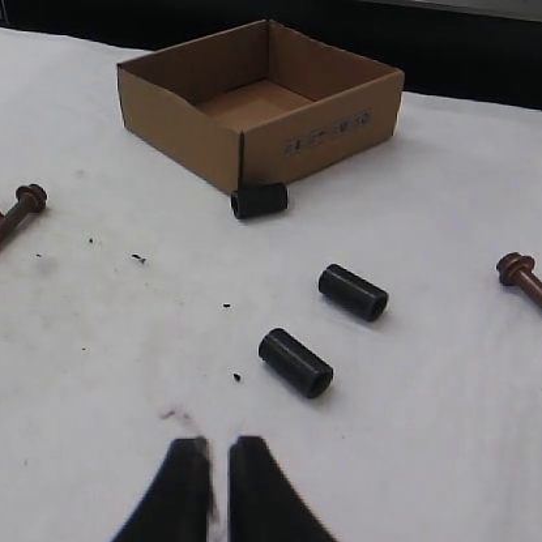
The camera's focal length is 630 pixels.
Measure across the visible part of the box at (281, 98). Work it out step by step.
Actual size ≈ 18.3 cm
Opposite edges: (145, 139), (389, 66)
Size in the image = √((389 - 145)² + (139 - 66)²) = 255 px
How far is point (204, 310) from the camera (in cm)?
32.9
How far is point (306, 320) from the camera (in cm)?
32.4
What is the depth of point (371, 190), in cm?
41.2
